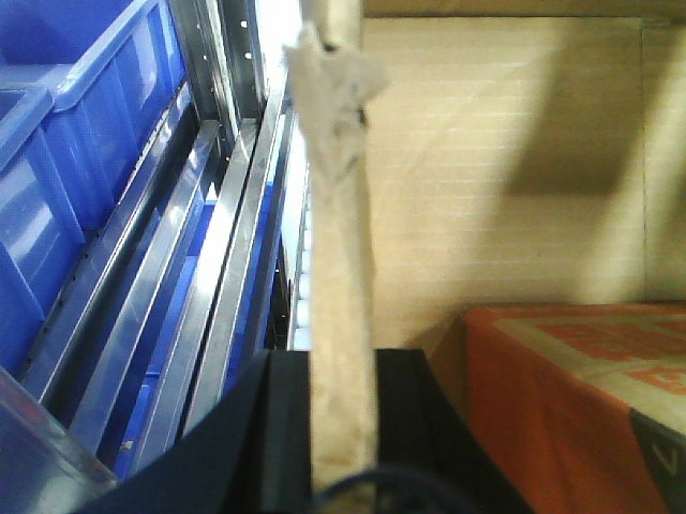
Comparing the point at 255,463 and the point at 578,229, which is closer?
the point at 255,463

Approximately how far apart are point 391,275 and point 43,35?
908 mm

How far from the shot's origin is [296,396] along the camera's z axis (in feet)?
0.30

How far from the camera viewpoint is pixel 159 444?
0.41 meters

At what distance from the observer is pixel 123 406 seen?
1.485 ft

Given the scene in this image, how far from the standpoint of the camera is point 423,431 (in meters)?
0.08

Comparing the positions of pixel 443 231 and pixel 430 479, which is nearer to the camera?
pixel 430 479

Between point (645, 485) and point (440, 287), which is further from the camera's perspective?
point (440, 287)

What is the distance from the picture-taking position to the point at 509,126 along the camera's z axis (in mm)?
265

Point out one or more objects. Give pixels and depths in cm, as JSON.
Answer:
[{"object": "orange-printed carton", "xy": [568, 407], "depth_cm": 19.3}, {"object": "wall run steel rack rails", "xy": [215, 301], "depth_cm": 52.1}, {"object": "blue bin", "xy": [75, 193], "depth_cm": 56.8}, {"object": "open cardboard box", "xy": [504, 172], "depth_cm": 26.6}]

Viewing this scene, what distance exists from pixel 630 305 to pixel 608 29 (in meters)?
0.14

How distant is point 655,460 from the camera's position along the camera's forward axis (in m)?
0.14

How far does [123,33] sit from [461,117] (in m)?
0.53

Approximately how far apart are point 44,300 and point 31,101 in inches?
7.35

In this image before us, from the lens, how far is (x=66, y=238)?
22.18 inches

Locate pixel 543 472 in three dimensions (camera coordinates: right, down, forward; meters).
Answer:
(0.089, 0.100, 0.223)

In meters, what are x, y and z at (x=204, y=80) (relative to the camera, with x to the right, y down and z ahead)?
(-0.185, -0.224, 0.777)

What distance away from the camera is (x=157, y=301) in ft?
1.80
